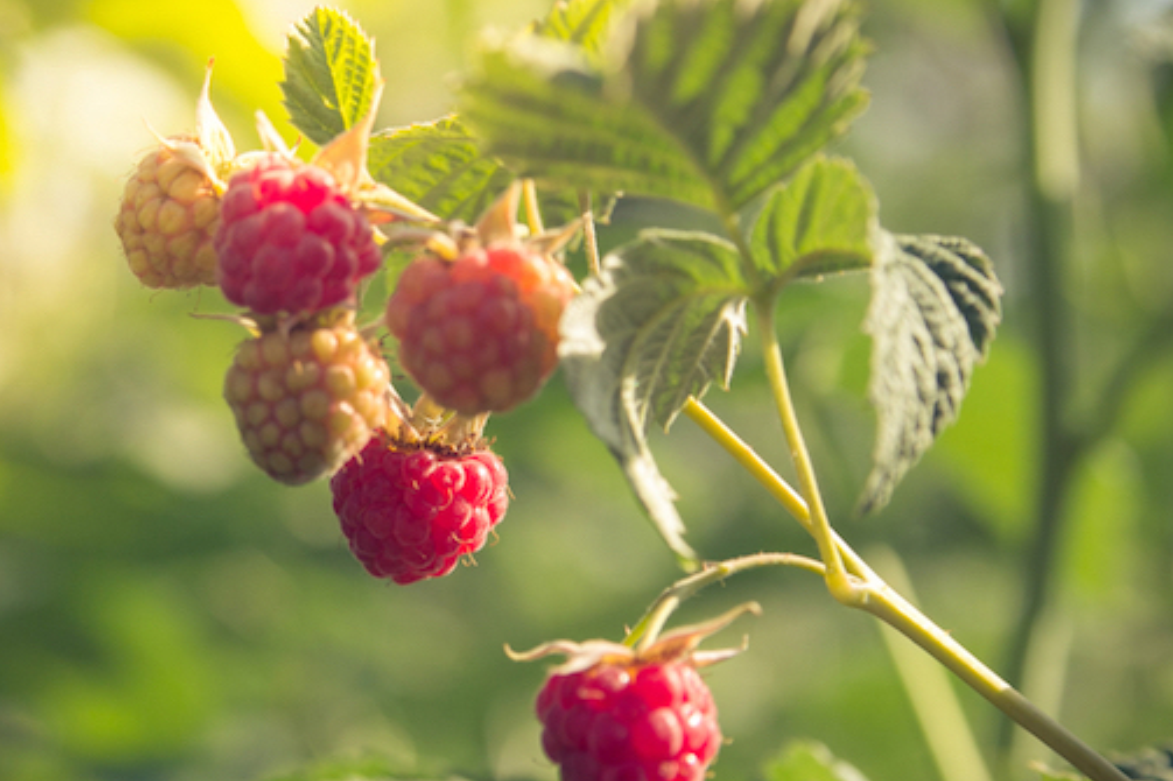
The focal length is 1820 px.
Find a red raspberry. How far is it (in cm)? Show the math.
Location: (630, 737)
Edges: (537, 705), (710, 763)
Apparent size = √((710 − 537)² + (763 − 705)²) = 182 px
Physical size ≈ 1.9 cm
Distance from the camera = focal length × physical size ÷ apparent size = 1820 × 1.9 ÷ 182 = 19.0 cm
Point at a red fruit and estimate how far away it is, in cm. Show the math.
Location: (479, 325)
Edges: (399, 357), (572, 287)
Apparent size = √((572 − 399)² + (357 − 287)²) = 187 px
Physical size ≈ 1.6 cm
Distance from the camera = focal length × physical size ÷ apparent size = 1820 × 1.6 ÷ 187 = 15.6 cm
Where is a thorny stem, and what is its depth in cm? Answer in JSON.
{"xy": [973, 665], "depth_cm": 16.9}
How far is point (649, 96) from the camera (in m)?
0.158
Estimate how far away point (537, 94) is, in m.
0.155
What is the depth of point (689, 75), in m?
0.158
